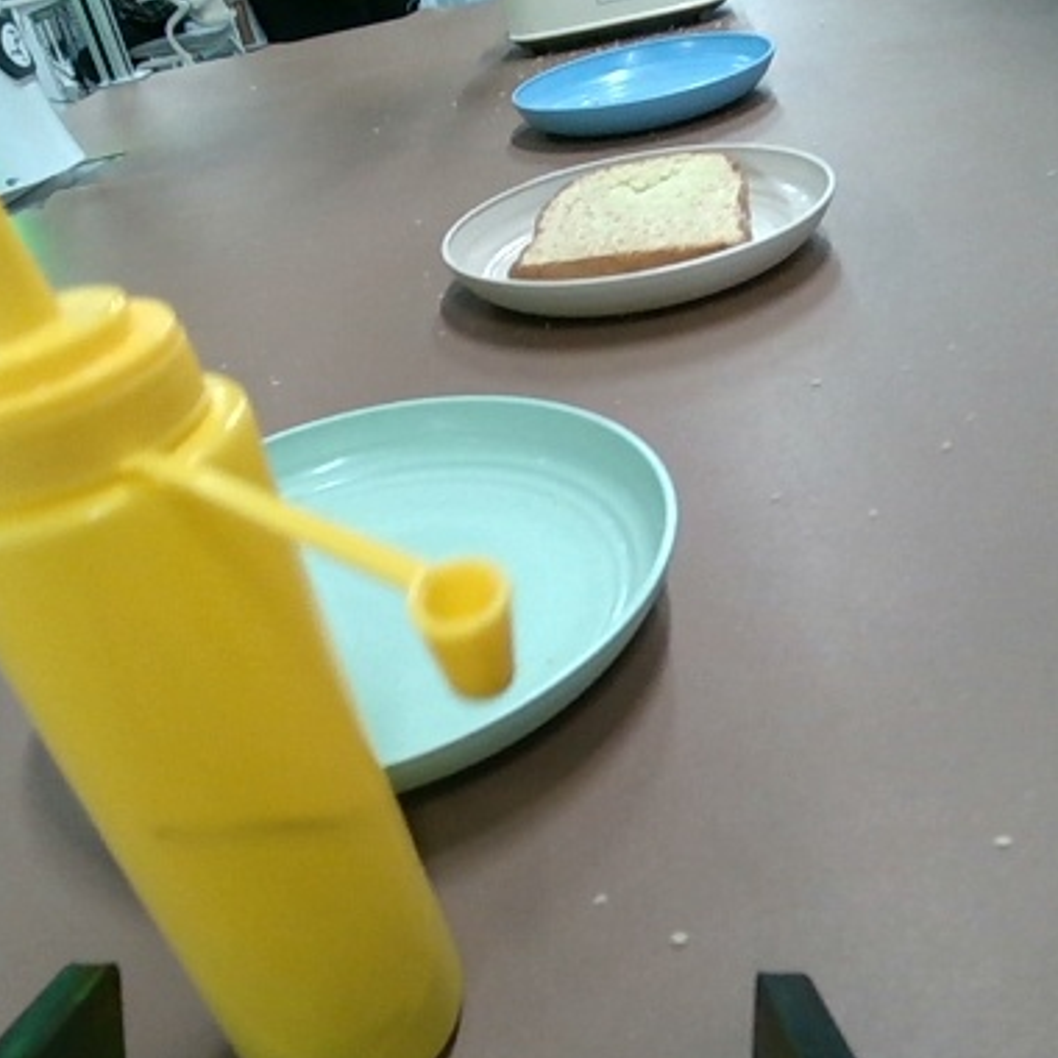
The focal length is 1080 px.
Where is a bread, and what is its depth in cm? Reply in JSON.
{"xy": [633, 215], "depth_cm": 54.6}
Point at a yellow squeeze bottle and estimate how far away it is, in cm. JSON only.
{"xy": [101, 516], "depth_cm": 12.9}
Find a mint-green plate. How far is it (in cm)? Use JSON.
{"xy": [533, 485], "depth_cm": 37.1}
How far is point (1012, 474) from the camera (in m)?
0.337
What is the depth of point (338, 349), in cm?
53.9
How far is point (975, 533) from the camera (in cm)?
31.7
